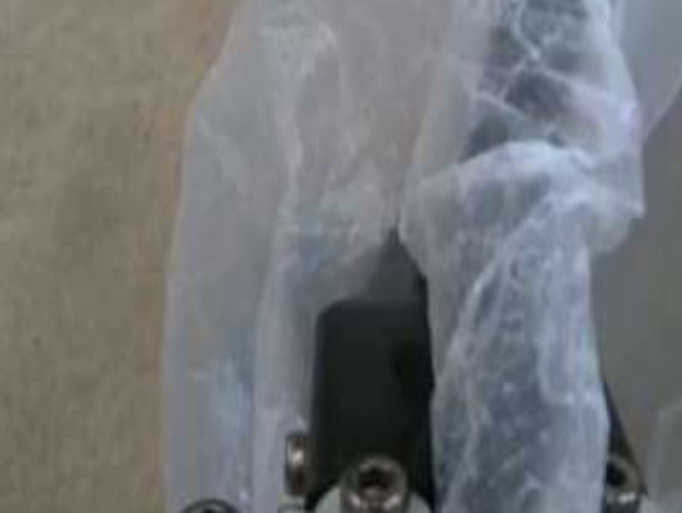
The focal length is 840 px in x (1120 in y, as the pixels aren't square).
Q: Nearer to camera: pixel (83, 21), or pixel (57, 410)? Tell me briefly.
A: Looks like pixel (57, 410).
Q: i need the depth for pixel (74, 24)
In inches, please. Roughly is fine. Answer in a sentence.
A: Its depth is about 19 in.
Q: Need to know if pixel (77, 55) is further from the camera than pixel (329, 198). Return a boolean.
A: true
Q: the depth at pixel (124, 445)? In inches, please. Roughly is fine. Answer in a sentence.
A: The depth is 15 in.
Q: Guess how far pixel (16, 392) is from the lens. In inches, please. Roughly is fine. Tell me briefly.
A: Looks like 15 in.
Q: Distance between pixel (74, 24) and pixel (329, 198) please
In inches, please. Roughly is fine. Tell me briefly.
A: approx 15 in
